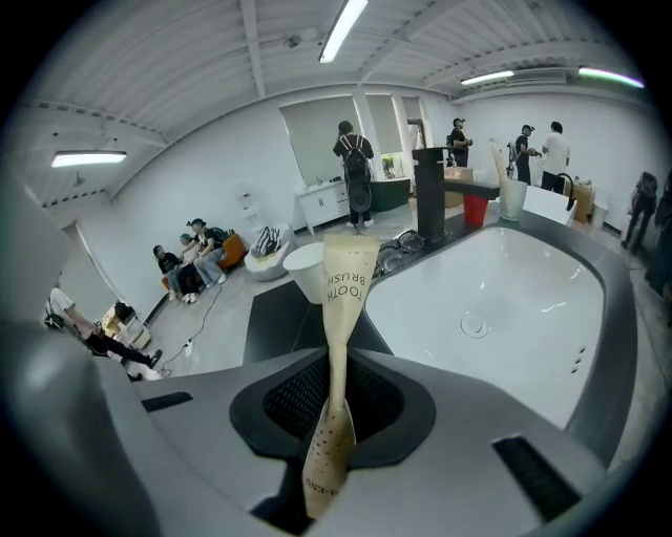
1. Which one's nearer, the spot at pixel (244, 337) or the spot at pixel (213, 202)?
the spot at pixel (244, 337)
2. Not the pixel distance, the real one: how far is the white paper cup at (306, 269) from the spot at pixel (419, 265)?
approximately 0.21 m
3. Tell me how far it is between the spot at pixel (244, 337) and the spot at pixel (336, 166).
approximately 3.27 m
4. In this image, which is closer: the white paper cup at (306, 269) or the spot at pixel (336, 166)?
the white paper cup at (306, 269)
